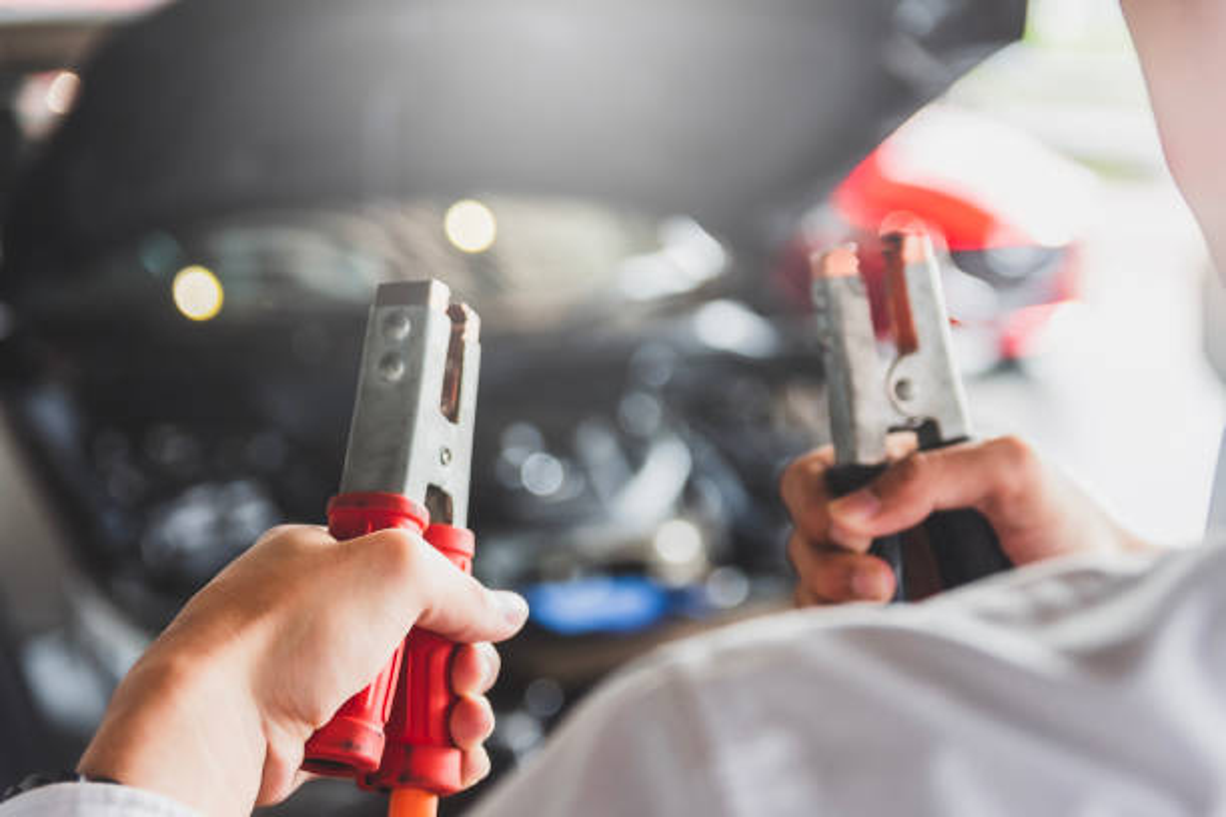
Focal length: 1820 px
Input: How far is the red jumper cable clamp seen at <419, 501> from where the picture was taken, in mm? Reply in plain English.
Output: The camera is separated from the red jumper cable clamp seen at <419, 501> by 697 millimetres.
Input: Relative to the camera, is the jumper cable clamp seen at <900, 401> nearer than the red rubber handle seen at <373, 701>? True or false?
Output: false
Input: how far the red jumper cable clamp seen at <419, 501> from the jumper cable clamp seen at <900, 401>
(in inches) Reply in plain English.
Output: The Euclidean distance from the red jumper cable clamp seen at <419, 501> to the jumper cable clamp seen at <900, 401> measures 8.8 inches.
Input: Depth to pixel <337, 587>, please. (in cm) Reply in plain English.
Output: The distance from the camera to pixel <337, 587> is 67.4 centimetres.
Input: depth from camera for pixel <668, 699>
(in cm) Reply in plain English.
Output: In camera coordinates, pixel <668, 699> has a depth of 55.1 centimetres.
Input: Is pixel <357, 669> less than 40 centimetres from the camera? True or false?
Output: false
